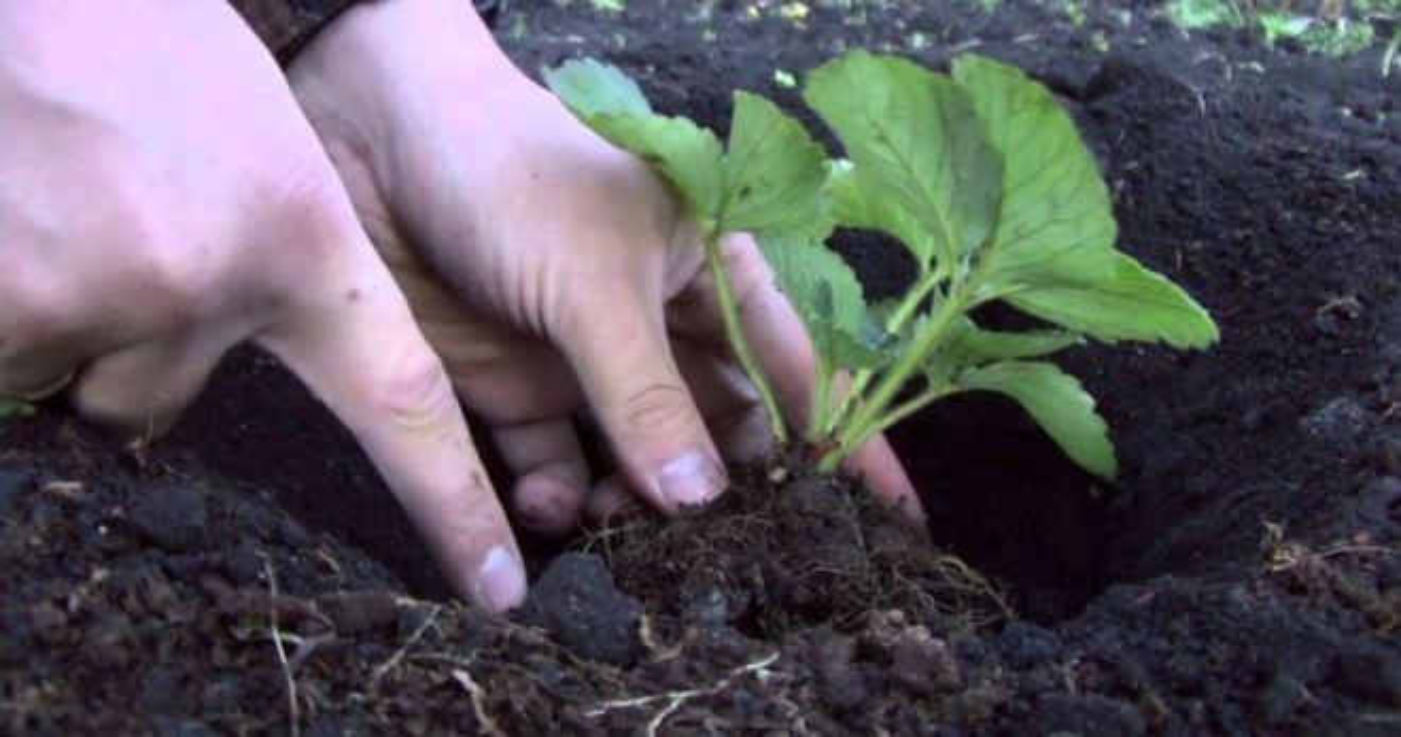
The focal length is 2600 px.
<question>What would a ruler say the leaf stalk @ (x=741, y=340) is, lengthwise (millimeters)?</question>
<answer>around 54 millimetres</answer>
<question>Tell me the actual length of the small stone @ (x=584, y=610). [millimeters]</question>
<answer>around 25 millimetres</answer>
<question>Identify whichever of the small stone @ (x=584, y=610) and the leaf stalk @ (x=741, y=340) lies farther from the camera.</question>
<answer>the leaf stalk</answer>
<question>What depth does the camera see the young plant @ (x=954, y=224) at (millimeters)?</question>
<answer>around 574 millimetres</answer>
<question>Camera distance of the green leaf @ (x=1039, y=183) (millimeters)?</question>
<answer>around 550 millimetres</answer>
